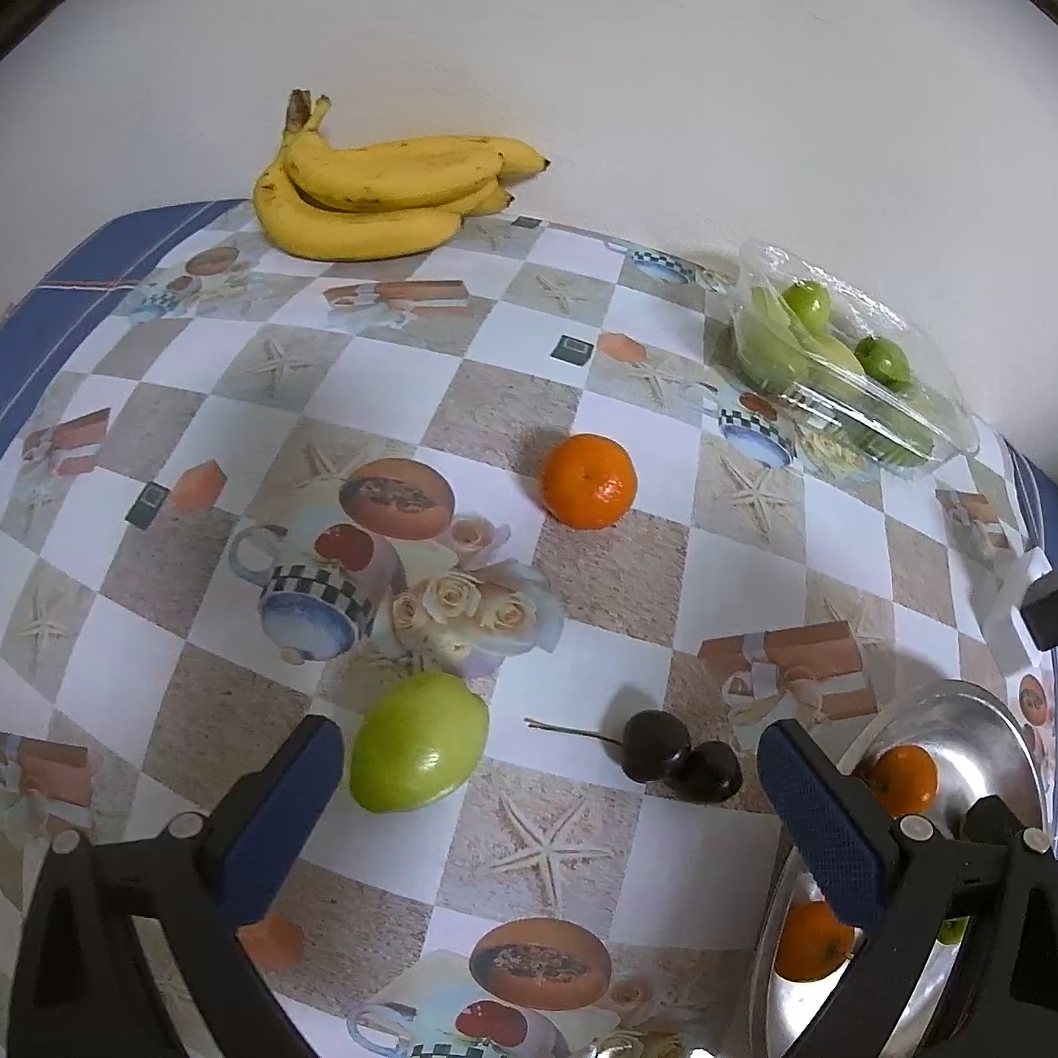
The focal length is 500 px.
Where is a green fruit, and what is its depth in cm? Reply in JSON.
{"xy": [421, 740], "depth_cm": 14.4}
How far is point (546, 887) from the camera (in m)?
0.16
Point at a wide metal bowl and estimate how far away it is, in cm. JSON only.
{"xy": [955, 721], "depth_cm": 19.0}
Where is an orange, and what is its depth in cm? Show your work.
Position in the image: (588, 475)
Edge pixels: (541, 481), (636, 481)
Size in pixels = 636 − 541 = 95 px
True size ≈ 3.9 cm
Depth = focal length × true size ÷ size in pixels = 500 × 3.9 ÷ 95 = 20.5 cm
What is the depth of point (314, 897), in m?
0.14
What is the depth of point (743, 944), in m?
0.16
